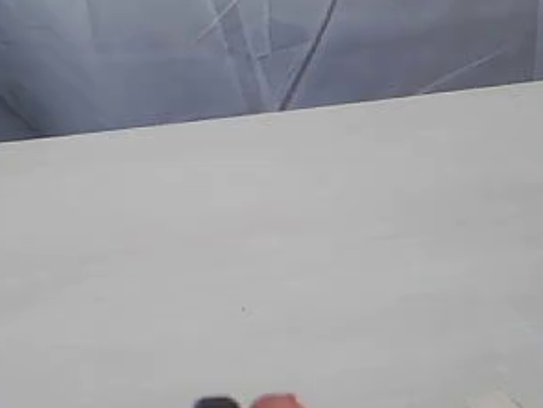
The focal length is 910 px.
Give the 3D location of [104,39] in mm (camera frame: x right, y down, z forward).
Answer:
(-149, -147, 809)

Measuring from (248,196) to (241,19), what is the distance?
28.0 centimetres

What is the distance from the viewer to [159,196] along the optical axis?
0.59 metres

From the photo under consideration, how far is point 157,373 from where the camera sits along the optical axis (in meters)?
0.43

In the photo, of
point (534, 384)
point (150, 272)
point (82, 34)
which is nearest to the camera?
point (534, 384)

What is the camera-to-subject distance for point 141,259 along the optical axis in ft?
1.70

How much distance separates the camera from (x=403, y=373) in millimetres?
417

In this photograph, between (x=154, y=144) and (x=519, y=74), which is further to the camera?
(x=519, y=74)

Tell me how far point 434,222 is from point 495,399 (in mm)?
162

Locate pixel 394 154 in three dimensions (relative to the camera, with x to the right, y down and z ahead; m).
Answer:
(0.084, -0.034, 0.625)

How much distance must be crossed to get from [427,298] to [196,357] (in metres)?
0.12

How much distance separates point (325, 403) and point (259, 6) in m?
0.48

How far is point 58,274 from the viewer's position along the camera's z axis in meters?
0.51

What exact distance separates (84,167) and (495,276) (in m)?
0.30

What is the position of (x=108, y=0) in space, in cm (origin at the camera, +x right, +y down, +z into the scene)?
(-14.2, -17.6, 78.9)

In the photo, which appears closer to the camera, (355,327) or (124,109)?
(355,327)

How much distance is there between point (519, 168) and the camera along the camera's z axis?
59.5cm

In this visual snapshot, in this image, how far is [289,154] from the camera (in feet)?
2.08

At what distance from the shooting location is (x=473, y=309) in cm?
45.9

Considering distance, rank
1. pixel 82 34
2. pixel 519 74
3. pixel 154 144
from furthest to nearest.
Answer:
pixel 519 74, pixel 82 34, pixel 154 144

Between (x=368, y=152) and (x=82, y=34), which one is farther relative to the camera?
(x=82, y=34)

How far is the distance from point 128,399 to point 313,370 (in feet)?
0.28

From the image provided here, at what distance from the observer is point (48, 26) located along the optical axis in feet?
2.65
